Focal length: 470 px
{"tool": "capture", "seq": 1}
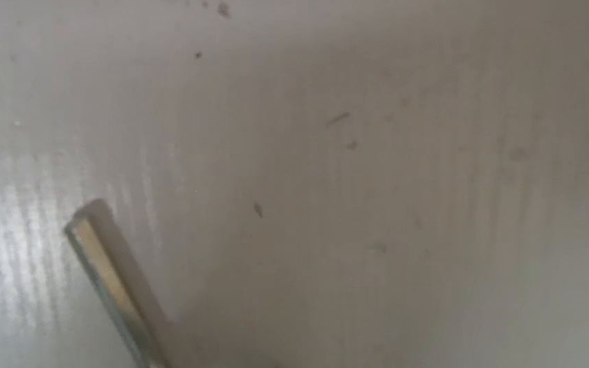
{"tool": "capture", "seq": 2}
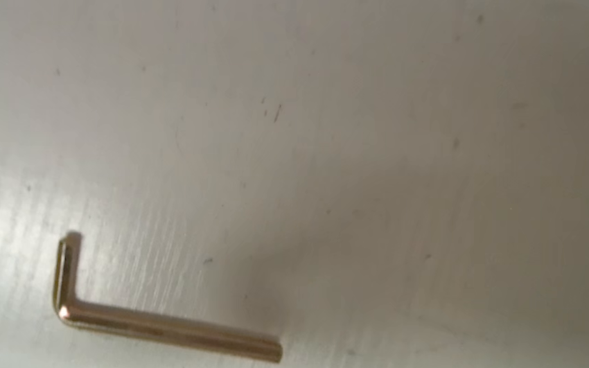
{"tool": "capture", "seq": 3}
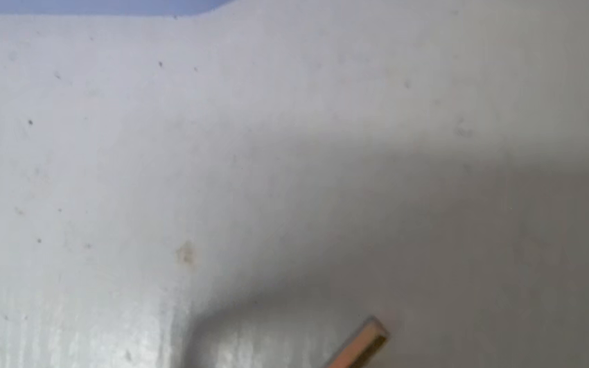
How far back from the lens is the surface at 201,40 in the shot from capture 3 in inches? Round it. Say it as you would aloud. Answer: Four inches
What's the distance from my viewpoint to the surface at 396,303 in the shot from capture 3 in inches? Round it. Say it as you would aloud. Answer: Four inches
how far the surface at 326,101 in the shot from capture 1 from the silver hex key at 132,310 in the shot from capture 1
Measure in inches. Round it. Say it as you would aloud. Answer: Two inches
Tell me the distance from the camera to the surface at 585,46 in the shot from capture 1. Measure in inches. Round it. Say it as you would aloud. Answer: Four inches
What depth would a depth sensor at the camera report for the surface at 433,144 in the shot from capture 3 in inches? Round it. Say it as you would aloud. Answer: Four inches
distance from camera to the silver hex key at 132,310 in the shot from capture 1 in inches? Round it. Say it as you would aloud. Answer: Three inches
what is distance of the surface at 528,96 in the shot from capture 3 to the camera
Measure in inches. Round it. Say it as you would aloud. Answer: Four inches
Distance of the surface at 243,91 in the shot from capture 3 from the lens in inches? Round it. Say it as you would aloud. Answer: Four inches
